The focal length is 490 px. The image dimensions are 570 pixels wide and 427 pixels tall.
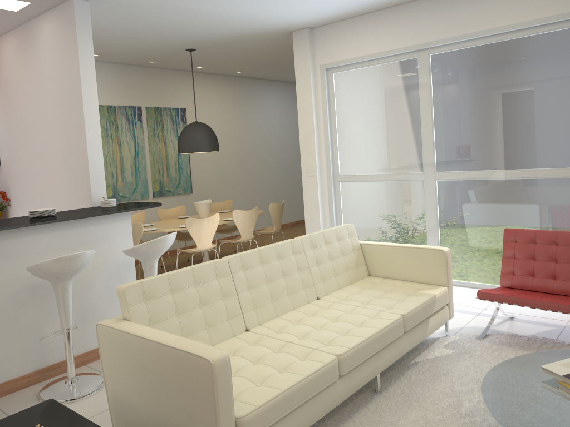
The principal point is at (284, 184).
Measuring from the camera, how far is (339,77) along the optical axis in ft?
20.5

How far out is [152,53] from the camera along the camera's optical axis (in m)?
7.16

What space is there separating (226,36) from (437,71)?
2764 mm

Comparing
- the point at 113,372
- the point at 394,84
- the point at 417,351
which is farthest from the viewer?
the point at 394,84

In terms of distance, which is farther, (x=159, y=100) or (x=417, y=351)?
(x=159, y=100)

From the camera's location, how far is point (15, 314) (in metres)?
3.60

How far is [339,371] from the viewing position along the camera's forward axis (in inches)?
110

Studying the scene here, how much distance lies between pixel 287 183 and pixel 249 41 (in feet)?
14.5

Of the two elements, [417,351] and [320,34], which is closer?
[417,351]

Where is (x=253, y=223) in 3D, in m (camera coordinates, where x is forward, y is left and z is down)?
(6.85, 0.44, 0.54)

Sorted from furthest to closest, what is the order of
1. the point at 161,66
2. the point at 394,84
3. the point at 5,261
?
the point at 161,66
the point at 394,84
the point at 5,261

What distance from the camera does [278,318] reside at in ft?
11.3

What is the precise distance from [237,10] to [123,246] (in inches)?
111

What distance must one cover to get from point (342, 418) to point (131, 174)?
586cm

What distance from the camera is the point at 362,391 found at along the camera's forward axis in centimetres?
321

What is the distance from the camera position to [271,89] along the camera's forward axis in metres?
10.5

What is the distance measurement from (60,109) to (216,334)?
10.3 feet

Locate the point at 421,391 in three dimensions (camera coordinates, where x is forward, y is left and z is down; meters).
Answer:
(3.16, -0.87, 1.33)

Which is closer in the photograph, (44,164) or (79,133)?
(79,133)

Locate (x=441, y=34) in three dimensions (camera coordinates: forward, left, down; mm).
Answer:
(5284, -1674, -1613)

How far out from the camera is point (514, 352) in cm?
366

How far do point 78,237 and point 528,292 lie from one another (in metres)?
3.68

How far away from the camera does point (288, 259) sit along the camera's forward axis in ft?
12.2
